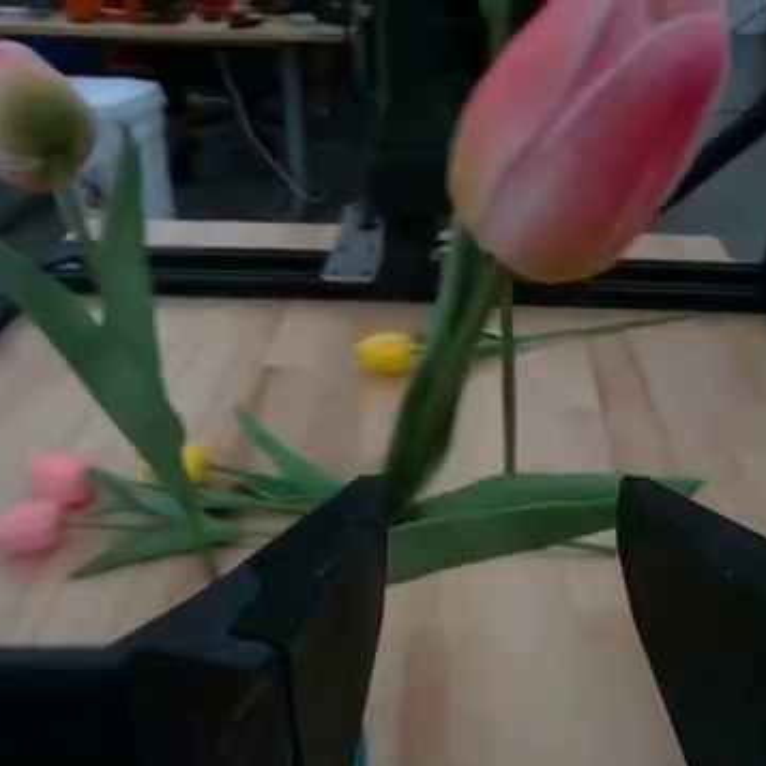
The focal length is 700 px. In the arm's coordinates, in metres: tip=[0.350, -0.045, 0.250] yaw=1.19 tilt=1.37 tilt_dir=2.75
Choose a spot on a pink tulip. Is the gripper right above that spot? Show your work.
Pink tulip: at (584, 129)
Spot straight below the gripper: below the picture
Error right in the picture ≈ 0.006 m
Error up in the picture ≈ 0.015 m
Picture right, in the arm's axes = (cos(yaw), sin(yaw)) = (cos(1.19), sin(1.19)) = (0.372, 0.928)
Picture up, in the arm's axes = (-sin(yaw), cos(yaw)) = (-0.928, 0.372)
Move = error right · picture right + error up · picture up = 0.006 · (0.372, 0.928) + 0.015 · (-0.928, 0.372) = (-0.012, 0.011) m
Goal = tip + move = (0.350, -0.045) + (-0.012, 0.011) = (0.338, -0.034) m
Distance to move = √((-0.012)² + 0.011²) = 0.016 m
Lined up (within 0.02 m)? 0.016 < 0.02, so yes
